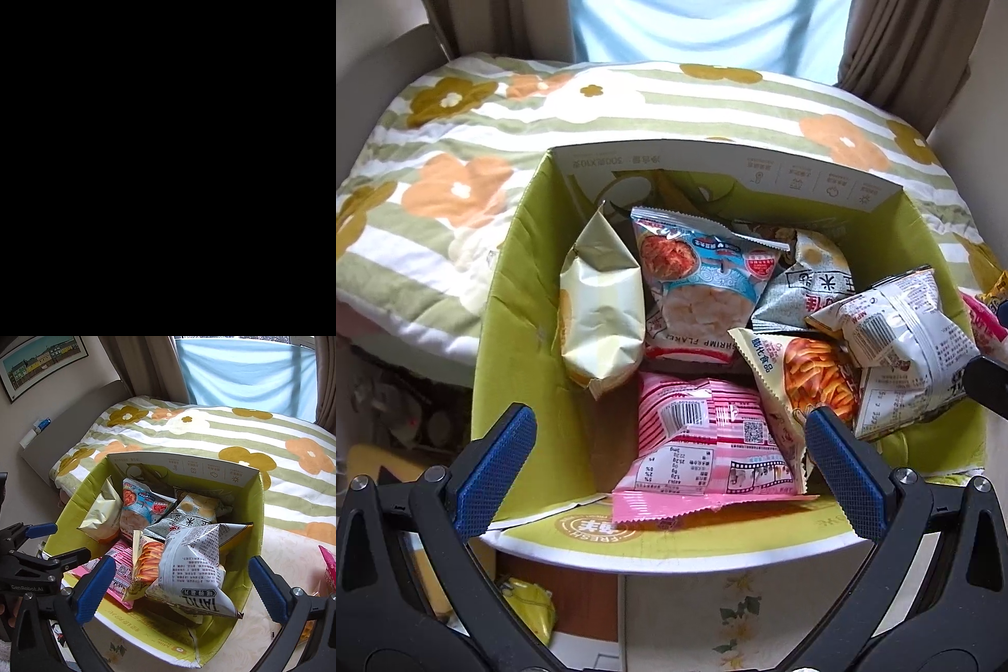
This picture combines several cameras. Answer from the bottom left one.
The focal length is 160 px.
<question>The green cardboard box near (x=255, y=522) further away than the silver-white printed bag near (x=193, y=564)?</question>
<answer>Yes.</answer>
<question>Please compute the straight-line distance between the silver-white printed bag near (x=193, y=564) and the green cardboard box near (x=255, y=522). (Unit: inches)</question>
<answer>3.5</answer>
<question>Please report the distance between the lens and the spot at pixel (x=134, y=443). (Unit: inches)</question>
<answer>34.1</answer>
<question>Please estimate how far the flowered striped quilt near (x=231, y=434) lies from the spot at pixel (x=208, y=598). (Unit: inches)</question>
<answer>32.0</answer>
<question>What distance is there between the spot at pixel (x=168, y=442) and the spot at pixel (x=125, y=461) (inches)?</question>
<answer>22.3</answer>
<question>the camera and the flowered striped quilt near (x=231, y=434) more than 40in apart?</question>
<answer>No.</answer>
<question>camera to the spot at pixel (x=85, y=505) distance pls
(Unit: inches)</question>
<answer>11.7</answer>
